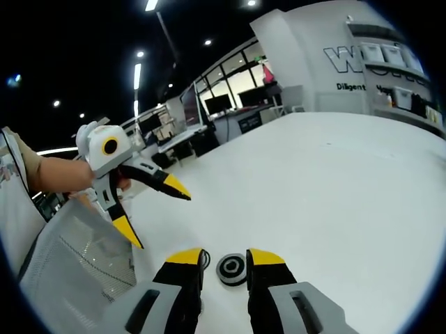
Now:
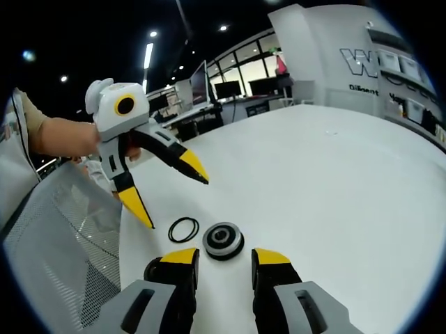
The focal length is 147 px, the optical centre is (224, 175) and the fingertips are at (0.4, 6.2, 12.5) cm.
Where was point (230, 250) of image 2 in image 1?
[240, 278]
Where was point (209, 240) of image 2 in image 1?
[221, 270]
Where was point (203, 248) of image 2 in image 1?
[216, 276]
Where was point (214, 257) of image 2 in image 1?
[227, 283]
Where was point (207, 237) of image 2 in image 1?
[219, 267]
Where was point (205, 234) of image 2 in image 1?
[218, 264]
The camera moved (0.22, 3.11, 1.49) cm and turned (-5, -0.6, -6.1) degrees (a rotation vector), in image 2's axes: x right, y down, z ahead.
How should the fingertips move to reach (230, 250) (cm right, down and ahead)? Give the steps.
In image 1: (240, 278)
Lens distortion: too large to triangulate
Estimated depth ≈ 13.2 cm
Right of the camera ≈ 0.5 cm
Down from the camera ≈ 7.4 cm
Offset = (right, down, depth) - fingertips = (0.5, 7.4, 13.2) - (0.4, 6.2, 12.5) = (0.1, 1.2, 0.7) cm
Between the fingers? maybe
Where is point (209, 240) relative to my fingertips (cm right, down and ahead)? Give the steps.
In image 1: (221, 270)
Lens distortion: too large to triangulate
Estimated depth ≈ 14.4 cm
Right of the camera ≈ -1.6 cm
Down from the camera ≈ 6.8 cm
Offset = (right, down, depth) - fingertips = (-1.6, 6.8, 14.4) - (0.4, 6.2, 12.5) = (-2.0, 0.6, 1.9) cm
Between the fingers? no
